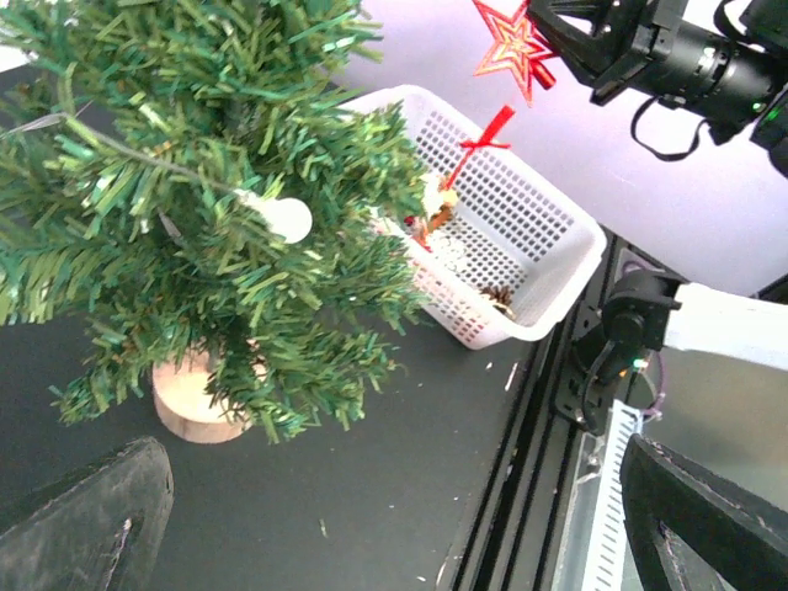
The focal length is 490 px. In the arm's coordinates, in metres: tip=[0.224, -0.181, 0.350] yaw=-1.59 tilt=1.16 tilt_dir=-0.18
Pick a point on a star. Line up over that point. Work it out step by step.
Star: pixel (514, 43)
Going straight down, the gripper lands: below the image
Error right in the image ≈ 0.107 m
Error up in the image ≈ 0.360 m
Image right, in the arm's axes = (cos(yaw), sin(yaw)) = (cos(-1.59), sin(-1.59)) = (-0.019, -1.000)
Image up, in the arm's axes = (-sin(yaw), cos(yaw)) = (1.000, -0.019)
Move = error right × image right + error up × image up = 0.107 × (-0.019, -1.000) + 0.360 × (1.000, -0.019) = (0.358, -0.114) m
New position = tip + move = (0.224, -0.181) + (0.358, -0.114) = (0.582, -0.295) m
Length of the move = √(0.358² + (-0.114)²) = 0.376 m
Lined up before the move (within 0.02 m)? 0.376 ≥ 0.02, so no
